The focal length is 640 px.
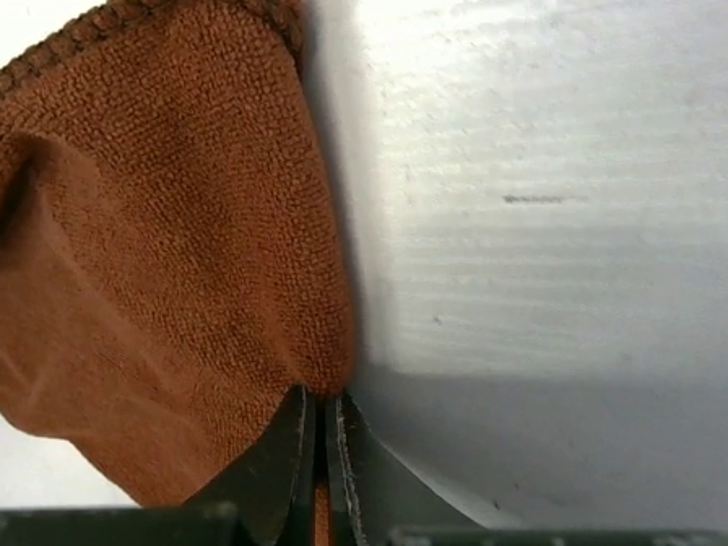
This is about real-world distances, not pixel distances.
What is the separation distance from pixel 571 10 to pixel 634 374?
0.056 metres

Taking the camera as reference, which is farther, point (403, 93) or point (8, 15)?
point (8, 15)

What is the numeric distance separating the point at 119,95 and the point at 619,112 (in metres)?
0.087

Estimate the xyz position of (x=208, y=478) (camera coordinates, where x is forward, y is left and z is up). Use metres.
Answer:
(0.175, 0.044, -0.058)

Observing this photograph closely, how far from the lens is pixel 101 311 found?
166mm

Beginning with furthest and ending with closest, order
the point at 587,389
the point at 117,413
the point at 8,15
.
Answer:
1. the point at 117,413
2. the point at 8,15
3. the point at 587,389

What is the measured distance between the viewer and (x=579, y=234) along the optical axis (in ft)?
0.333

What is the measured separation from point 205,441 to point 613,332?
0.358 feet

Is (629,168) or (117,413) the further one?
(117,413)

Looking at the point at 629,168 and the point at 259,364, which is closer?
the point at 629,168

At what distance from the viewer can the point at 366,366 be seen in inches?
5.58

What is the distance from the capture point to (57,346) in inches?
8.02

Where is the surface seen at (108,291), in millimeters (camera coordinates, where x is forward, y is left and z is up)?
(153, 62, -5)

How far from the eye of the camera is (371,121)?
4.62 inches

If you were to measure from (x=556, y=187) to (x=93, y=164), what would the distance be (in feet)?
0.292

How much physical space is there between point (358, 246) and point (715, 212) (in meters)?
0.064

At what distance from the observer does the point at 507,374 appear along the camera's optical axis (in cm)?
11.9

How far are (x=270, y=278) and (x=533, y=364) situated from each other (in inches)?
2.11

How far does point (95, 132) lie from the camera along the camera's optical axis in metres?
0.123

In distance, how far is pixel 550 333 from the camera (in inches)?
4.36

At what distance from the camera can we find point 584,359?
10.8 centimetres

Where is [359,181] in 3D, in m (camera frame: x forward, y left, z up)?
(0.124, 0.001, 0.017)

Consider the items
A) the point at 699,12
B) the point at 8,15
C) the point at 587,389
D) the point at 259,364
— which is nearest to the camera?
the point at 699,12
